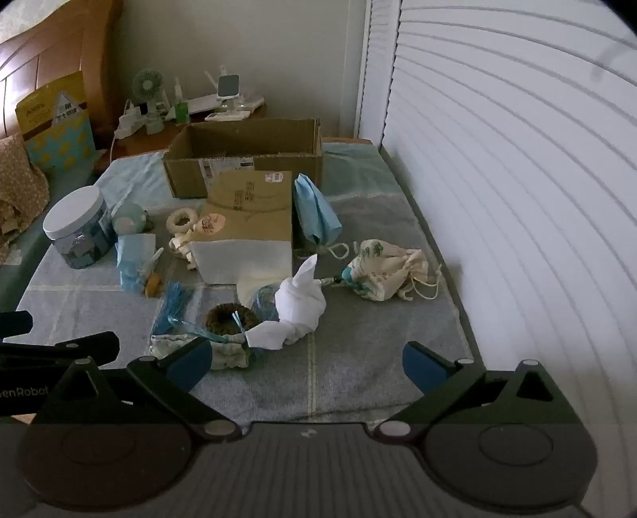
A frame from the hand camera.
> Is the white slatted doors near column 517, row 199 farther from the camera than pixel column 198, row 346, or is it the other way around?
The white slatted doors near column 517, row 199.
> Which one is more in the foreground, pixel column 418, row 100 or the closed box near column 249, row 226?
The closed box near column 249, row 226.
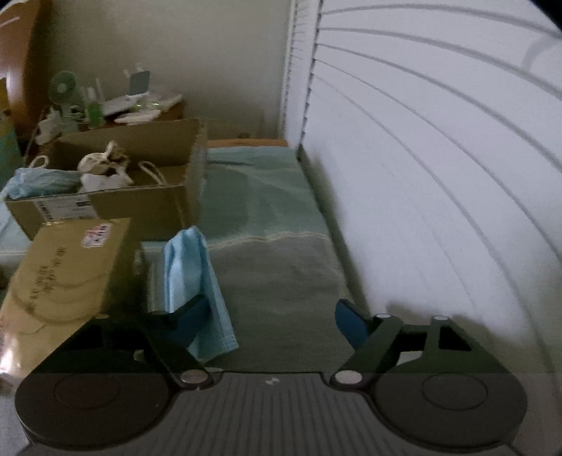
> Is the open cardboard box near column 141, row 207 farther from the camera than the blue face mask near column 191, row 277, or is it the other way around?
The open cardboard box.
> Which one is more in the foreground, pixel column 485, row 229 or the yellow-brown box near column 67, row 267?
Pixel column 485, row 229.
